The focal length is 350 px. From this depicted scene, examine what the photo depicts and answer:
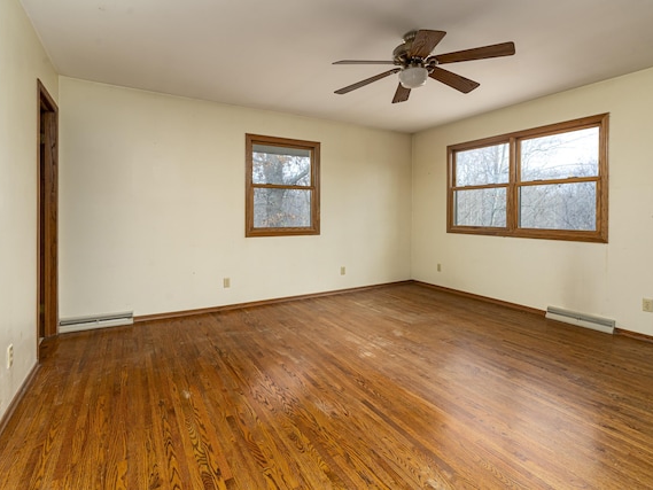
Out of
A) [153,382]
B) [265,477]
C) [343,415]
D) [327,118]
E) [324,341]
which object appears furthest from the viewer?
[327,118]

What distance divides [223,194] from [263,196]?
55 cm

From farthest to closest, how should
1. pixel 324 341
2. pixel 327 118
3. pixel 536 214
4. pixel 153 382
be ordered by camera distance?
1. pixel 327 118
2. pixel 536 214
3. pixel 324 341
4. pixel 153 382

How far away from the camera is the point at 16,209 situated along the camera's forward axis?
2.29 metres

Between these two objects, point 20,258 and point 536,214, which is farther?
point 536,214

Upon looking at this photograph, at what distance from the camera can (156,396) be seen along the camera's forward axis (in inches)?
89.9

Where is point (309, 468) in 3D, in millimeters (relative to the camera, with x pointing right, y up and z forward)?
(-78, -1031, 1604)

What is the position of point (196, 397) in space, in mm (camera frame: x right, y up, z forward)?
(-830, -980, 2257)

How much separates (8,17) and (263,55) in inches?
64.5

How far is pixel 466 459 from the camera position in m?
1.65

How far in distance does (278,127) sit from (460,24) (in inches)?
108

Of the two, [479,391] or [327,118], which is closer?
[479,391]

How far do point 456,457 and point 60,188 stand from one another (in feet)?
13.5

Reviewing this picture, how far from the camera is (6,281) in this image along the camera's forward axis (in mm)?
2096

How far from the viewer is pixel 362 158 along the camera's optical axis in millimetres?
5447

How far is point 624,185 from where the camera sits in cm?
338

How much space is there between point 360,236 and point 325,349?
2.69 m

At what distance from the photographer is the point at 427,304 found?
461 centimetres

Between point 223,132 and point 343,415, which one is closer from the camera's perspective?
point 343,415

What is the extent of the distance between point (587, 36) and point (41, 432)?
14.5 feet

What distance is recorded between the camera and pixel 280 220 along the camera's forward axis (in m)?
4.82

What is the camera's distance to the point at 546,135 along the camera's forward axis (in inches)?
159

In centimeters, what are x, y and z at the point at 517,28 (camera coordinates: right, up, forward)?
(140, 159, 251)
